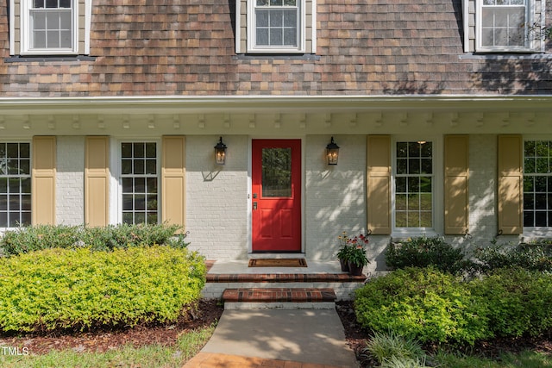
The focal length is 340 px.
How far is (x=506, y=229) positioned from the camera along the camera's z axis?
20.2 ft

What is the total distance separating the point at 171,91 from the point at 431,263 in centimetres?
516

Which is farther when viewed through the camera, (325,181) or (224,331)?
(325,181)

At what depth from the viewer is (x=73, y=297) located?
12.9ft

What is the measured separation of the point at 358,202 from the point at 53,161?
5.65 m

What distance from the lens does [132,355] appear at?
355 cm

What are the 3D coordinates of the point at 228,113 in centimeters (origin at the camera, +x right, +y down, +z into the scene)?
(-84, -127, 612)

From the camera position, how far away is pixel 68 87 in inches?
237

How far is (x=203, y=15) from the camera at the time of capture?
633 centimetres

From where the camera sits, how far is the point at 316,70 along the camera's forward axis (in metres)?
6.07

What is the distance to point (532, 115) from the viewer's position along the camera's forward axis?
20.1 feet

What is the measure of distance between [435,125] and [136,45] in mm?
5621

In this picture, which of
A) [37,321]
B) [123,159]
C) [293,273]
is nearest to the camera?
[37,321]

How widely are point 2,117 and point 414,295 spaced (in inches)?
289

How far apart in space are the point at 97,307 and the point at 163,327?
81 centimetres

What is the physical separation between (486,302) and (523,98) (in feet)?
11.9

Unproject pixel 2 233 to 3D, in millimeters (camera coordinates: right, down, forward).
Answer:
(-5035, 904, 6277)

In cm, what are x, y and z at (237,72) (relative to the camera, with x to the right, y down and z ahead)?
(-68, -198, 607)

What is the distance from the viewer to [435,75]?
5.97 metres

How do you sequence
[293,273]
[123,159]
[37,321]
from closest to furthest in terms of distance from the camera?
[37,321]
[293,273]
[123,159]

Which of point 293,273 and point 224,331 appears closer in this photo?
point 224,331

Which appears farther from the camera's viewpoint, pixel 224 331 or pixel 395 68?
pixel 395 68

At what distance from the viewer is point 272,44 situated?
6.34 m
